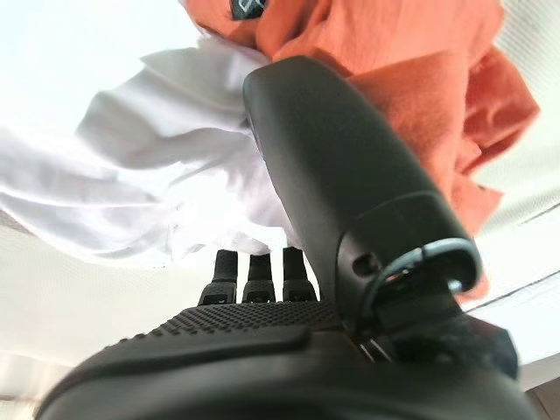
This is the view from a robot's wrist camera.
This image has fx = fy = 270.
Q: Now find how far the point at column 71, row 182 is from the point at column 443, row 12. Measure in centimetres. Digits only.
A: 21
Q: How far is the point at column 71, row 182 from where the picture was taken? Measure in centimetres. Digits only.
A: 15
Q: Give me the depth of the point at column 443, row 12. Measure in centimetres. Digits only.
A: 13
